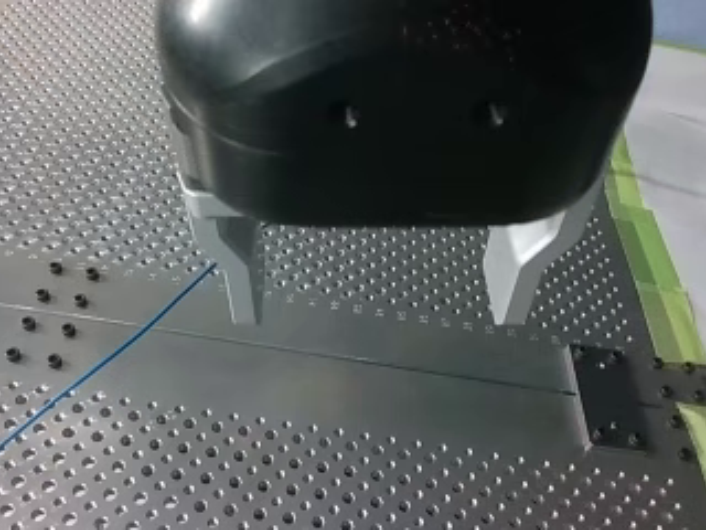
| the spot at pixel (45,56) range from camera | 759 mm |
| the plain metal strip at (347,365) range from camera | 543 mm |
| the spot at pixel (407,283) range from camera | 619 mm |
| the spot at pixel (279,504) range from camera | 453 mm |
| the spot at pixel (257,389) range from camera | 511 mm |
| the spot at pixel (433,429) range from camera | 518 mm |
